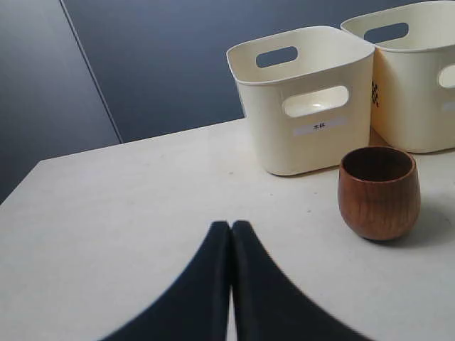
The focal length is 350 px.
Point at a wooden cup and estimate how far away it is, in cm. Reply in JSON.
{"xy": [377, 192], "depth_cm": 33.0}
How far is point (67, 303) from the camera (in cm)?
39.2
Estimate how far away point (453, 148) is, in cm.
48.9
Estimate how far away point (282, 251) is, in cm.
39.0
